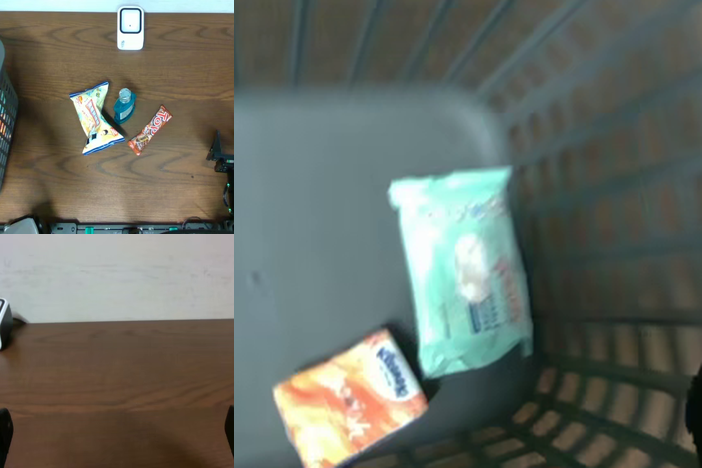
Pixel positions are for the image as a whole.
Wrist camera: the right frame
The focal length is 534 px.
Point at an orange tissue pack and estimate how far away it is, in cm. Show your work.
Position in the image: (350, 401)
Edge pixels: (286, 434), (414, 371)
Span in the image = √((414 - 286)² + (434 - 371)²) = 143 px
True span ≈ 8.0 cm
Distance = focal length · true span / span in the image = 534 · 8.0 / 143 = 29.9 cm
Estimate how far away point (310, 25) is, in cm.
27.1
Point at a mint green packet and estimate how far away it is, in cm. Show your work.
Position in the image: (462, 272)
Edge pixels: (448, 173), (475, 368)
Span in the image = √((475 - 448)² + (368 - 173)²) = 197 px
True span ≈ 12.6 cm
Distance = focal length · true span / span in the image = 534 · 12.6 / 197 = 34.2 cm
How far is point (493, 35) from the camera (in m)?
0.310
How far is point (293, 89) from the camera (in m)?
0.339
